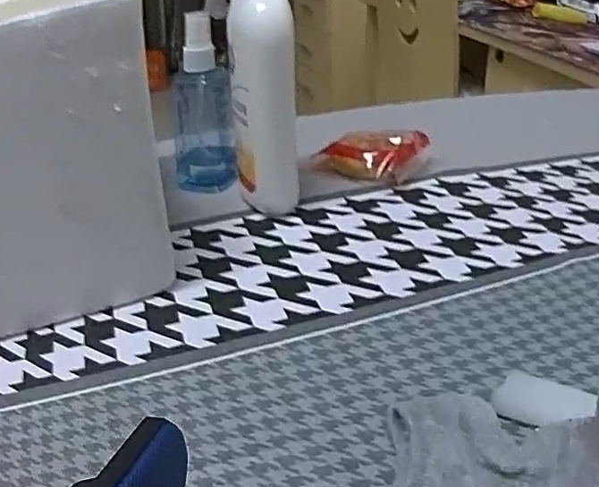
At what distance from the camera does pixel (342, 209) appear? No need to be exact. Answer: 36 centimeters
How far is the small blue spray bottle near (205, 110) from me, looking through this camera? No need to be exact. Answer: 37 centimeters
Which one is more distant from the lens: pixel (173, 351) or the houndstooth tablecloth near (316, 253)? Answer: The houndstooth tablecloth near (316, 253)
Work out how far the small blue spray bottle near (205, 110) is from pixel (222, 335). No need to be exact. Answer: 17 centimeters
